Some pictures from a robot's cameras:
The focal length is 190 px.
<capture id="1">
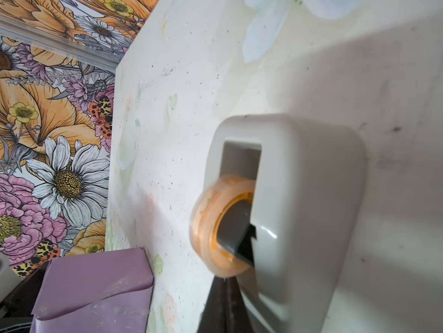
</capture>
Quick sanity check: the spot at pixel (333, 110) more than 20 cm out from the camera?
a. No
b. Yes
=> a
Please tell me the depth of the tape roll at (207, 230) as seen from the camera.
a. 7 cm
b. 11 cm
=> a
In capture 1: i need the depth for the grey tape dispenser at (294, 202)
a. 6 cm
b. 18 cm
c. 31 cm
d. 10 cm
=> a
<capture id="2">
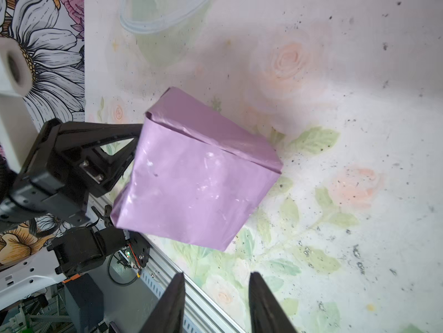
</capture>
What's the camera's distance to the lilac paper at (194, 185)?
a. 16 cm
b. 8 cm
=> a
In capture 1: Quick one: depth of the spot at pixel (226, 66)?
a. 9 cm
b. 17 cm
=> b
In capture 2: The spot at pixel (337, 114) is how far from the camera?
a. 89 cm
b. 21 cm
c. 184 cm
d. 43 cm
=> b
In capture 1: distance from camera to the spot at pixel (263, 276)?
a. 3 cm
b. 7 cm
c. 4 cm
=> b
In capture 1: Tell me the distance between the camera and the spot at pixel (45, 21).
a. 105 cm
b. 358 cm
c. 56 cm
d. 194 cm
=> c
